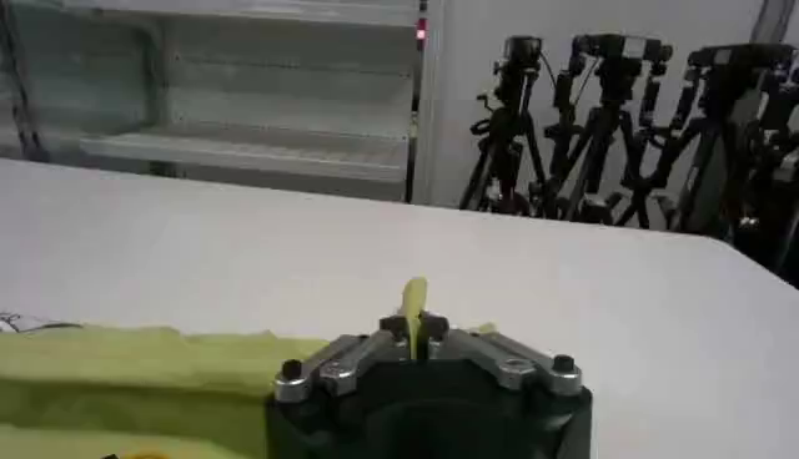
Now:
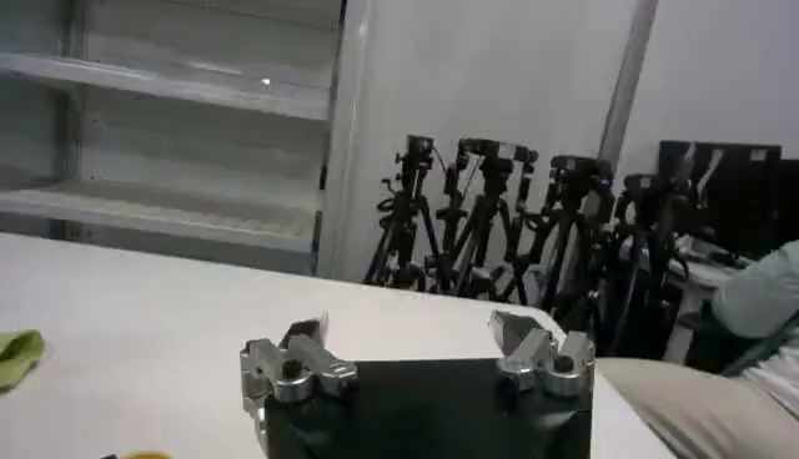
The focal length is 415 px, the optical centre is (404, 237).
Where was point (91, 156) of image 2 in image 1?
[177, 96]
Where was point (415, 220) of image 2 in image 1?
[518, 140]
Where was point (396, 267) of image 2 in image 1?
[496, 196]
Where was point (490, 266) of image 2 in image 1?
[604, 192]
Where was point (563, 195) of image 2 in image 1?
[706, 99]
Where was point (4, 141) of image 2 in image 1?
[101, 86]
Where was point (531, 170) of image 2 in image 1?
[662, 71]
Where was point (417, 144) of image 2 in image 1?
[524, 45]
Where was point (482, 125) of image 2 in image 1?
[594, 22]
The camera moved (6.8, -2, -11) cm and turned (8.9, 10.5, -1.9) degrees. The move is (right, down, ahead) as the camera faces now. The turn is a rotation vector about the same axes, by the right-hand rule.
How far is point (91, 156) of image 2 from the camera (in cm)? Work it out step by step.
In image 1: (177, 96)
Lens distortion: small
Without the rotation = (177, 96) rotated by (-8.9, -10.5, 1.9) degrees = (84, 143)
Parallax in y = 143 - 156 = -13 px
Pixels from centre = 143 - 237 = -94 px
Depth = (focal length × move down - pixels from centre × move ahead) / parallax = (415 × (-2) - (-94) × (-11)) / (-13) = (-830 - 1034) / (-13) = -1864 / (-13) = 143.4 cm
